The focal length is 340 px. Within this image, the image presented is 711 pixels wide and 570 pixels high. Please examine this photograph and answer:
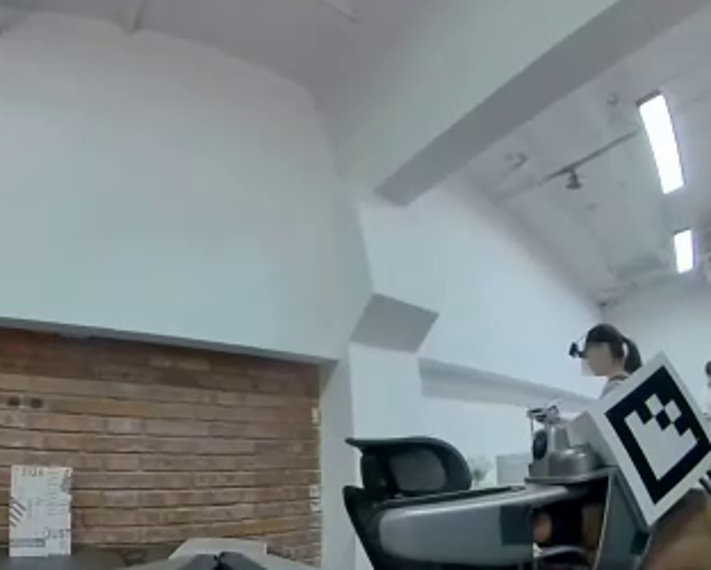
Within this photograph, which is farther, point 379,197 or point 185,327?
point 379,197

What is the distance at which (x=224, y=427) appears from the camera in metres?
1.072

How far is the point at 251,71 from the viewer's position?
6.284ft

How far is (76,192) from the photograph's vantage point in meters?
0.934

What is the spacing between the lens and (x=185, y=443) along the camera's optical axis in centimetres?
95.4

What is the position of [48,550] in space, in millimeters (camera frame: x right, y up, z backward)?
(-761, -680, -471)

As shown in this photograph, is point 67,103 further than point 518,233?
No

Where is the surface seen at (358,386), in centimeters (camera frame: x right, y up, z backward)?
(2.5, -38.1, -131.6)

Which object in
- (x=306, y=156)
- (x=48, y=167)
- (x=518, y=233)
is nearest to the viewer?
(x=48, y=167)

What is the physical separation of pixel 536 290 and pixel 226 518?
3163 millimetres

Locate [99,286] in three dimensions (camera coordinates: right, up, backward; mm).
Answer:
(-753, 36, -859)

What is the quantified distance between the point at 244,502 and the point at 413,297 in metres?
1.031

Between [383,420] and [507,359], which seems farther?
[507,359]

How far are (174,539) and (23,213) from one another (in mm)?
1208

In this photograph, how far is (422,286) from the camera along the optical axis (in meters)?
1.558

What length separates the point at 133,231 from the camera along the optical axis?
101.4 cm

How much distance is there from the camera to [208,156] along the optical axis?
138.5 centimetres

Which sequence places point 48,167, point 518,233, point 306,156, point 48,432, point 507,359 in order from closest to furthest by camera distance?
1. point 48,432
2. point 48,167
3. point 306,156
4. point 507,359
5. point 518,233

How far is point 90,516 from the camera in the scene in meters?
0.645

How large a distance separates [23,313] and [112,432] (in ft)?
1.532

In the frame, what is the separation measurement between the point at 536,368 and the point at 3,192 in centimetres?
325.0

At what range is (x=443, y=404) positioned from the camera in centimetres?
189.2

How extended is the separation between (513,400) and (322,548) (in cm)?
184.4
